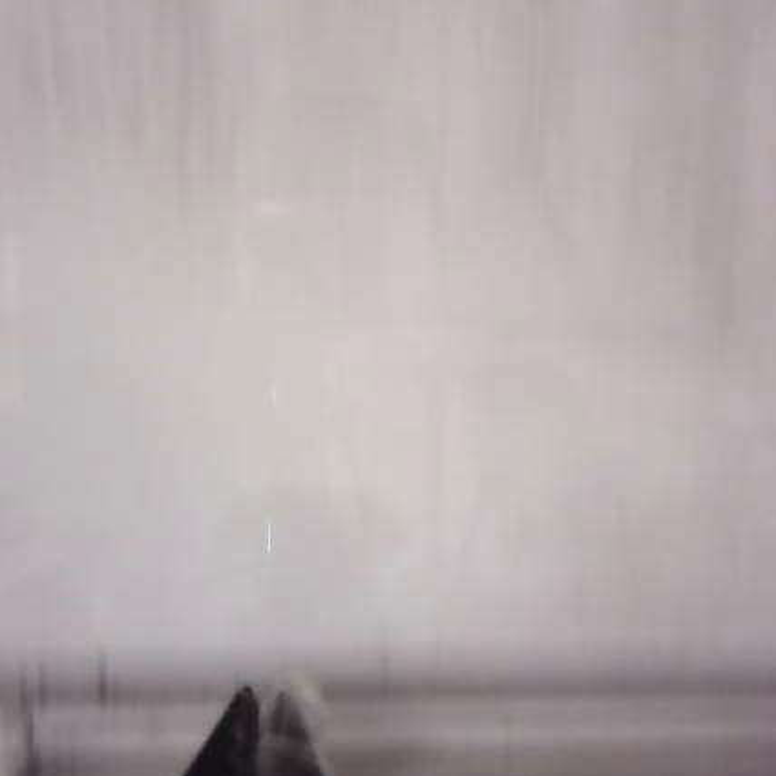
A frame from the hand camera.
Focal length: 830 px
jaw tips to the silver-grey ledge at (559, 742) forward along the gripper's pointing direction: 197 mm
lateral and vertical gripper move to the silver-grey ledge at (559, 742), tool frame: 115 mm to the right / 217 mm down
